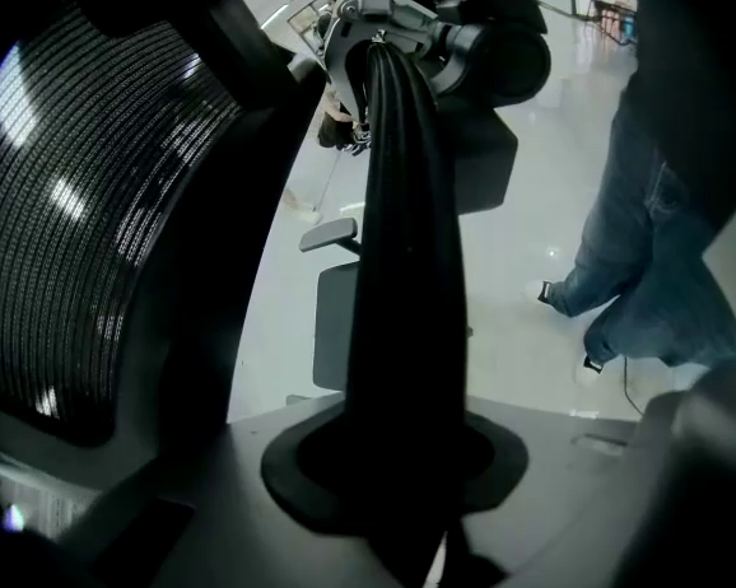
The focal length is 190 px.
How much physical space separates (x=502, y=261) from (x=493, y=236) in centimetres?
16.2

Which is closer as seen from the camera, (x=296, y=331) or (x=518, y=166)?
(x=518, y=166)

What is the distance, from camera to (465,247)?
98.1 centimetres

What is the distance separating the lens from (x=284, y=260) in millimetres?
1855

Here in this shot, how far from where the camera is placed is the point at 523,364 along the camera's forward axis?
2.334ft

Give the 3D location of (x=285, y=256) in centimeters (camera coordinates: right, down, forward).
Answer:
(-83.1, -37.7, 186.6)

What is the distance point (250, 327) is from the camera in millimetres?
1882

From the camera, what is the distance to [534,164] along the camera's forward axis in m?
0.86

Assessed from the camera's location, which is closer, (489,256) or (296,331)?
(489,256)

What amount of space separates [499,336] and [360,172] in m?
1.74

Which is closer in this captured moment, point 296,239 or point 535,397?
point 535,397

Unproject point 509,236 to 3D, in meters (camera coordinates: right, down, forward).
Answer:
(0.769, -0.320, 0.867)

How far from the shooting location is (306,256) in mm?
1682

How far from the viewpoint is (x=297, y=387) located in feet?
4.46

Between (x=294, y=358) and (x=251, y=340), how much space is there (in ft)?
2.37

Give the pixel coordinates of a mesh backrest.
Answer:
(89, 223)

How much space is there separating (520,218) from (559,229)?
0.767 ft

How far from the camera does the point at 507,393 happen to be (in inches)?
28.36
